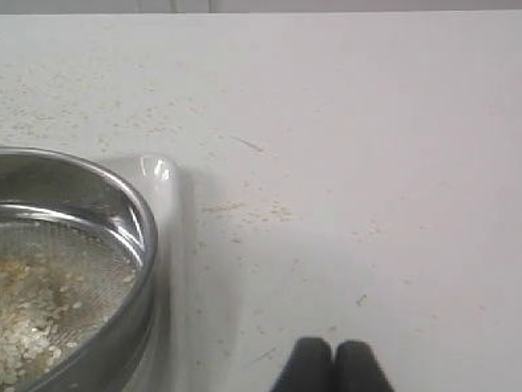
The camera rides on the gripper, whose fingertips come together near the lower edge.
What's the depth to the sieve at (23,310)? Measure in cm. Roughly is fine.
That's 35 centimetres.
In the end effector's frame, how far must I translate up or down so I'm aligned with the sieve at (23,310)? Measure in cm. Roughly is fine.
Move 10 centimetres down.
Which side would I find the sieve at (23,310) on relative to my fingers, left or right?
Looks like left.
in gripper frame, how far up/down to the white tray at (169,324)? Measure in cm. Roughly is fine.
It's 10 centimetres down in the gripper's frame.
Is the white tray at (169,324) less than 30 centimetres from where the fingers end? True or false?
true
